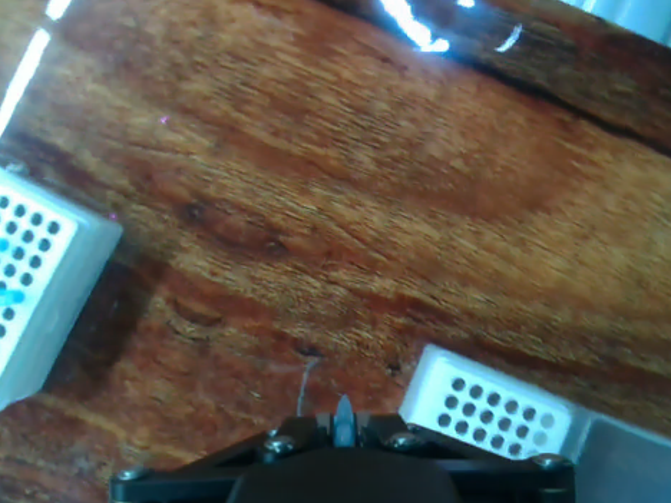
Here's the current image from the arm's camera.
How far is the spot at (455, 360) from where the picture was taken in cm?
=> 36.2 centimetres
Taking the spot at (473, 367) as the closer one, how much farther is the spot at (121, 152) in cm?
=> 6.2 centimetres
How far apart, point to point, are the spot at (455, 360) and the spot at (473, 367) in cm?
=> 1.1 centimetres
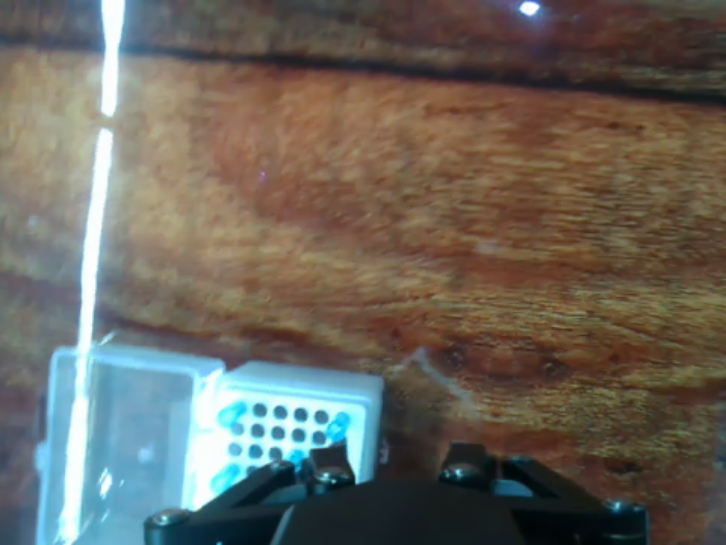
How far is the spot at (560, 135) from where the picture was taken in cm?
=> 37.9 centimetres
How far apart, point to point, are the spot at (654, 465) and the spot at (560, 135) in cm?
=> 19.6 centimetres
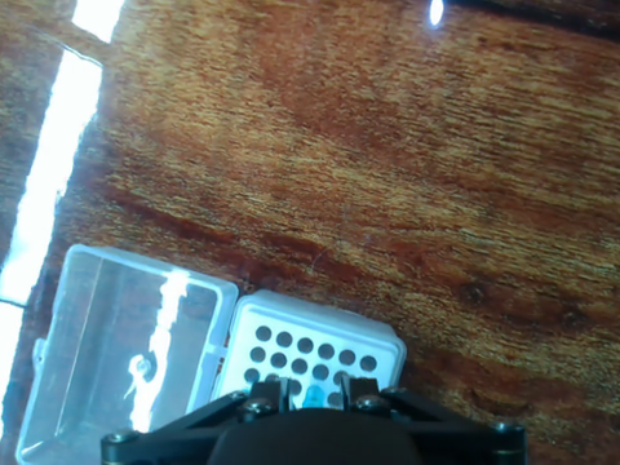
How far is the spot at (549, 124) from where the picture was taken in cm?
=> 32.9 centimetres
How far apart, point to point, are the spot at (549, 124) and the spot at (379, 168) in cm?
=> 9.9 centimetres
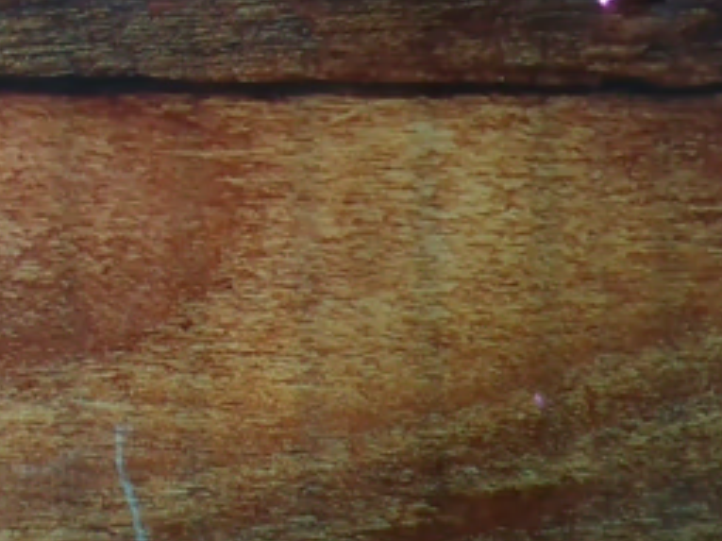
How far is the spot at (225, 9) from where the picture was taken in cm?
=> 42.4 centimetres
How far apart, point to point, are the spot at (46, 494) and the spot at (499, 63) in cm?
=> 20.9 centimetres
